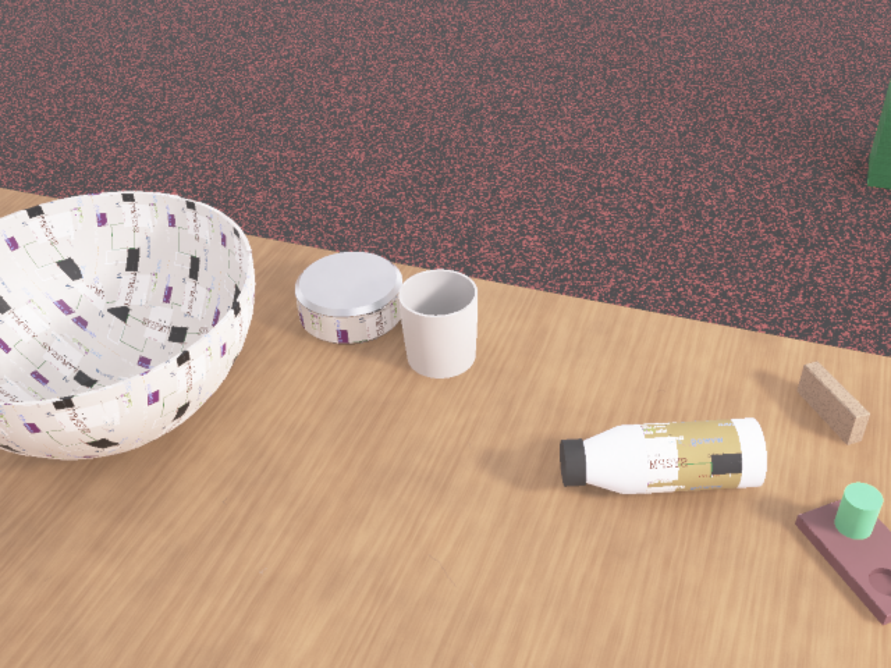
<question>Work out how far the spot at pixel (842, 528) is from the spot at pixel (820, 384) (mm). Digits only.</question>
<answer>117</answer>
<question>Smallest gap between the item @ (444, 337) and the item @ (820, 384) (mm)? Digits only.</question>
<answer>233</answer>
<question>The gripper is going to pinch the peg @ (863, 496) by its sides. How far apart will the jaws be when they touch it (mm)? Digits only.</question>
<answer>22</answer>
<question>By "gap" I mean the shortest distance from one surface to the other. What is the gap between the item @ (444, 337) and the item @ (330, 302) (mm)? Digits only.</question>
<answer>20</answer>
